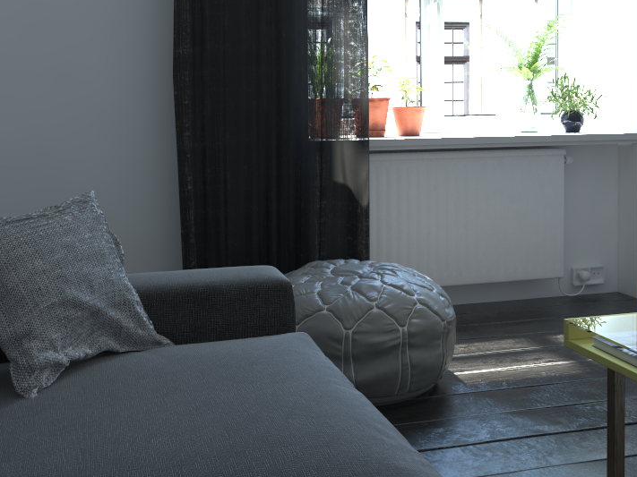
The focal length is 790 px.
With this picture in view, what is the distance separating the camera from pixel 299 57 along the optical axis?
3.04 meters

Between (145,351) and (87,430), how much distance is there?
0.47 meters

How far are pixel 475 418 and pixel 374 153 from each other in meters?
1.37

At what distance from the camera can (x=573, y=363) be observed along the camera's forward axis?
2.87m

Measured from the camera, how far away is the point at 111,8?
294 cm

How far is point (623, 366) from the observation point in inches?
68.3

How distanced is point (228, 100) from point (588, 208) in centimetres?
186

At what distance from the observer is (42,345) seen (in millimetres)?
1536

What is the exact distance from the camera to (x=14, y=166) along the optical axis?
2.94 m

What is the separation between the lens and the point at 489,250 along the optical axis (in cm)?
358

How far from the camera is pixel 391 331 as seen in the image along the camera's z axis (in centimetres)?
238

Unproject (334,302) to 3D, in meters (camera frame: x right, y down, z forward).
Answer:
(0.05, 0.19, 2.43)

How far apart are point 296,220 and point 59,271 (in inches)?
63.7

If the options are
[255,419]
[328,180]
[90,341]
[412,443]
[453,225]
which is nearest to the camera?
[255,419]

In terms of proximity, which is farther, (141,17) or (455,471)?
(141,17)

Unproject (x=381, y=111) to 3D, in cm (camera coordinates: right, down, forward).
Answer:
(28, -57, 349)

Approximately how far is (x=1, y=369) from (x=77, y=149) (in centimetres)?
146

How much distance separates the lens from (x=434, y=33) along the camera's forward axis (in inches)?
150

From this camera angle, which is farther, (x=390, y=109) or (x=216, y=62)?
(x=390, y=109)

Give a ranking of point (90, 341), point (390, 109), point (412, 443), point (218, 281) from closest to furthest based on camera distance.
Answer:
point (90, 341) → point (218, 281) → point (412, 443) → point (390, 109)

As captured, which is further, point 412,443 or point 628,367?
point 412,443

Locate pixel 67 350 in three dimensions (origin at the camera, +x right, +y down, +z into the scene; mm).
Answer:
(-504, 223, 1605)

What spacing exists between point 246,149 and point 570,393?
142 cm
